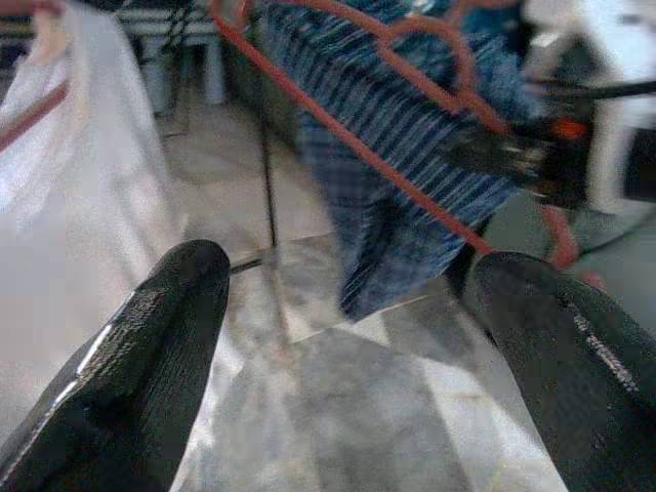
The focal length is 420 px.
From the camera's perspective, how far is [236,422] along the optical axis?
82.9 cm

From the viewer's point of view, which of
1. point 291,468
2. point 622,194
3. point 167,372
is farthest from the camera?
point 291,468

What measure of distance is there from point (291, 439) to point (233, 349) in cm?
23.0

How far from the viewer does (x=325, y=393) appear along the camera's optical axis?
906mm

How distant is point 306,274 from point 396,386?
1.195ft

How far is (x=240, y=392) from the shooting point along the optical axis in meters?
0.87

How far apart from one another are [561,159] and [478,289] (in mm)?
148

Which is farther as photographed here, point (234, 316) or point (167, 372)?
point (234, 316)

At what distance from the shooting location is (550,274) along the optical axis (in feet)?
0.26

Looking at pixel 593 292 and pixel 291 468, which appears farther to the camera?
pixel 291 468

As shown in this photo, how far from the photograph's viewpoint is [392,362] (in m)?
0.99

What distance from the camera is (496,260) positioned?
9.6cm

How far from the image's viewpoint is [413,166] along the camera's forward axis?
38.5 cm

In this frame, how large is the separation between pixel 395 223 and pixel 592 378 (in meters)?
0.40

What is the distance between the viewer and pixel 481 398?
988mm

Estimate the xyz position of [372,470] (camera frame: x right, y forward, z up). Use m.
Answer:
(0.086, 0.830, -0.449)

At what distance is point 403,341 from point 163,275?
1014 millimetres

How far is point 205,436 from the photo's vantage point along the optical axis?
80.1cm

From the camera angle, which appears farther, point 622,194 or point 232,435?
point 232,435

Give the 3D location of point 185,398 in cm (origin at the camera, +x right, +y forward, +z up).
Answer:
(-2.5, 7.2, -2.6)

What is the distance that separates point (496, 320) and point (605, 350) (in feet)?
0.10

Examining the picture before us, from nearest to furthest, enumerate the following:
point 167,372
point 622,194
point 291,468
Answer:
point 167,372, point 622,194, point 291,468

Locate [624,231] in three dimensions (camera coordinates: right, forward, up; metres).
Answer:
(0.585, 0.812, 0.034)
